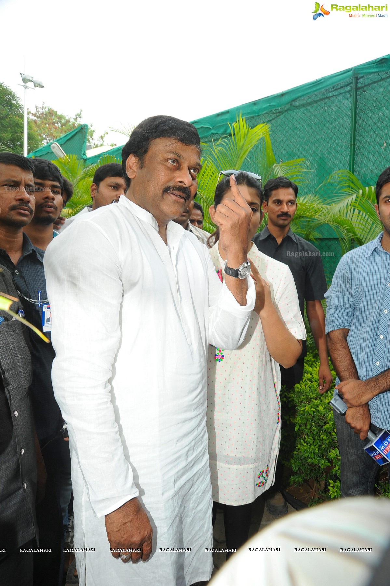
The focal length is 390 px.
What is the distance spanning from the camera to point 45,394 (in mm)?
2021

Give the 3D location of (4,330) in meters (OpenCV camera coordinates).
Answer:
(-0.71, 0.14, 1.44)

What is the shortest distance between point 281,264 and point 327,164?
3492mm

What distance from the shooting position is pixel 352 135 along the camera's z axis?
447cm

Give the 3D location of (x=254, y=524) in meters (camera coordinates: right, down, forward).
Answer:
(0.41, 1.59, 2.65)

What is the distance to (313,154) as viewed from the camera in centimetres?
500

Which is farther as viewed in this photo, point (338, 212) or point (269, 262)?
point (338, 212)

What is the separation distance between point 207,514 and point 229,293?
90cm

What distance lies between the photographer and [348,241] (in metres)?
3.92

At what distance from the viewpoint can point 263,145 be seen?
4684 millimetres

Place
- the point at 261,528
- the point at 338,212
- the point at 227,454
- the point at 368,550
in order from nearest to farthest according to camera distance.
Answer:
the point at 368,550, the point at 227,454, the point at 261,528, the point at 338,212

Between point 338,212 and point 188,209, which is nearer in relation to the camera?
point 188,209

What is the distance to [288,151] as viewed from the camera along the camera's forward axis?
527 centimetres

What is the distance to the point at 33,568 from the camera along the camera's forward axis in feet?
5.50

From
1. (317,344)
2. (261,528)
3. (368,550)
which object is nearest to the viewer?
(368,550)

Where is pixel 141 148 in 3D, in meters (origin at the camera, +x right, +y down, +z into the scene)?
(-0.20, -0.56, 1.48)

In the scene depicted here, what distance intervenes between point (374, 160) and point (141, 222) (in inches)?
150

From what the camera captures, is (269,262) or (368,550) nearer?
(368,550)

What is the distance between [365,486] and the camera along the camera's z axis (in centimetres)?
214

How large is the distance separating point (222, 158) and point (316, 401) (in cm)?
316

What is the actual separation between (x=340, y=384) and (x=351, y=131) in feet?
11.7

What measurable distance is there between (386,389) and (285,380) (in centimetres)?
105

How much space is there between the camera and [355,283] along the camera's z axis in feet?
6.97
